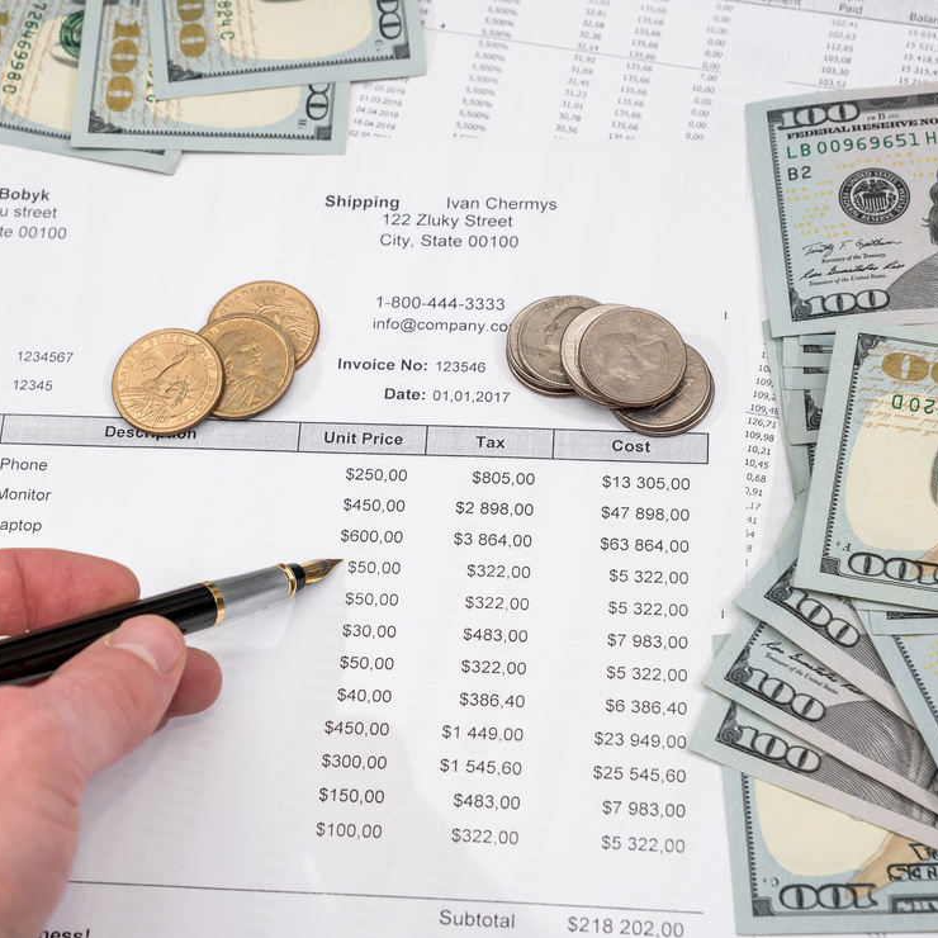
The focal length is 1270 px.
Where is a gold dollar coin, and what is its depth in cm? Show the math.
Position in the image: (275, 313)
Edges: (230, 292), (318, 332)
Apparent span = sqrt((318 - 230)**2 + (332 - 292)**2) = 97 px
Physical span ~ 2.5 cm
Distance = focal length * physical span / apparent span = 1270 * 2.5 / 97 = 32.7 cm
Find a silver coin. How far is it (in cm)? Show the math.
Position in the image: (631, 358)
Edges: (579, 337), (683, 375)
Apparent span = sqrt((683 - 579)**2 + (375 - 337)**2) = 111 px
Physical span ~ 2.6 cm
Distance = focal length * physical span / apparent span = 1270 * 2.6 / 111 = 29.7 cm
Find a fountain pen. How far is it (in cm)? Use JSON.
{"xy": [95, 626], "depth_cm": 26.0}
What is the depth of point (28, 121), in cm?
34.0
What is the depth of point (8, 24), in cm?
34.7
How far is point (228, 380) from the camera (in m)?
0.313
